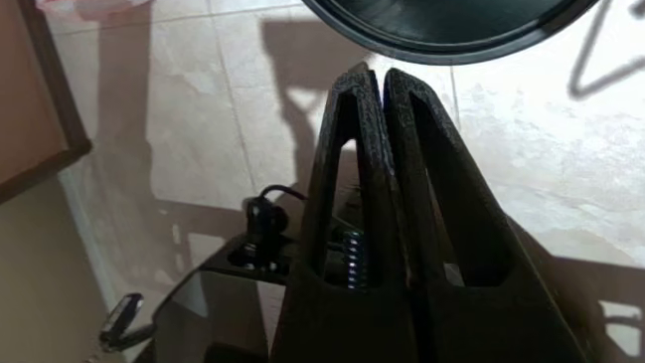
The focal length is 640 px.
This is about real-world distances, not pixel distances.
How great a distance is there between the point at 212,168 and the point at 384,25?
1.764 ft

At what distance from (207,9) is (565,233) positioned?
20.37 inches

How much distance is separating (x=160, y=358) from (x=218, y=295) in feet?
0.526

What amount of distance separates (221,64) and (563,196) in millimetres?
460

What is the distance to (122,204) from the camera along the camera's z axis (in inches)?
42.14

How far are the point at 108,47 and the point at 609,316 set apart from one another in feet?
2.490

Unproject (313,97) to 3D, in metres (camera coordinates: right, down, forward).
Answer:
(-0.014, -0.107, 0.812)

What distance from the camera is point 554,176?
0.706 meters

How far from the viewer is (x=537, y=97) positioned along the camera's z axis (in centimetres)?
67.6

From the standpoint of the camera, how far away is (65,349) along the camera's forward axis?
109.4 centimetres

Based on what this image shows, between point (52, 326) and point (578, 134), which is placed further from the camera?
point (52, 326)

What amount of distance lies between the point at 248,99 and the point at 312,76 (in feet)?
0.363

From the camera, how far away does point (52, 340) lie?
107.0 cm

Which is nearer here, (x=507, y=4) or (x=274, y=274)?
(x=507, y=4)

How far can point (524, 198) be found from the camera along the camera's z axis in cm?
73.3

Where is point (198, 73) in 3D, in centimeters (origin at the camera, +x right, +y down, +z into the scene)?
(-17.3, -15.0, 87.7)

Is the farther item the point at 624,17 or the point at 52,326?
the point at 52,326

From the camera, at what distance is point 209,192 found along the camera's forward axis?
974 millimetres

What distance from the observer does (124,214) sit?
107.7 centimetres

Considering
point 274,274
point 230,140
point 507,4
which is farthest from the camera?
point 230,140

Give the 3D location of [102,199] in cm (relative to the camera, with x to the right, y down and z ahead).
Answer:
(-36.8, 2.7, 108.5)

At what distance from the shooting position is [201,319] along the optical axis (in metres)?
0.690

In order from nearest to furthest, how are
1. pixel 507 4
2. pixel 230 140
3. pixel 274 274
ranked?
pixel 507 4, pixel 274 274, pixel 230 140
